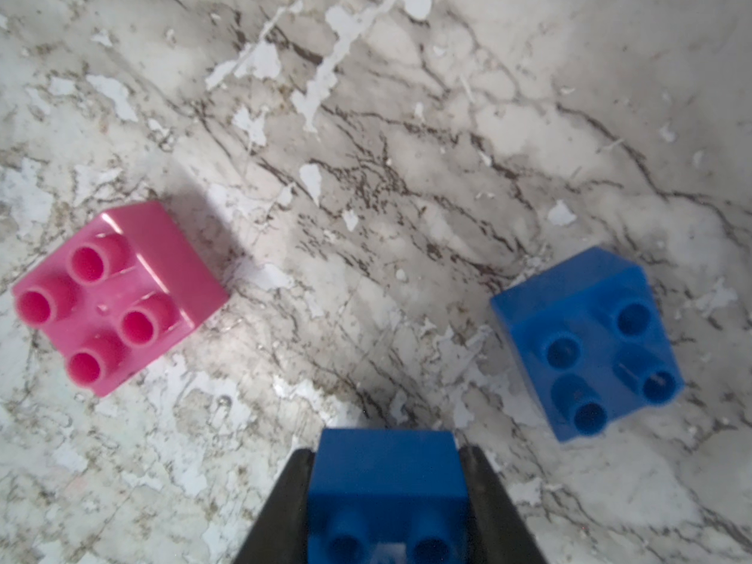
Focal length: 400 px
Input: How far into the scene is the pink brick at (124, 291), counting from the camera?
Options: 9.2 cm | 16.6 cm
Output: 9.2 cm
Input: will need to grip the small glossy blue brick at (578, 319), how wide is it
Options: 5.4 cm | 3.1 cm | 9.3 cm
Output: 3.1 cm
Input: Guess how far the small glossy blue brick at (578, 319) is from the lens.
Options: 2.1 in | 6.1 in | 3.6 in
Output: 3.6 in
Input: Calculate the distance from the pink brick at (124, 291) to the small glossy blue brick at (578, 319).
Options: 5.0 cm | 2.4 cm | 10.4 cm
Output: 10.4 cm
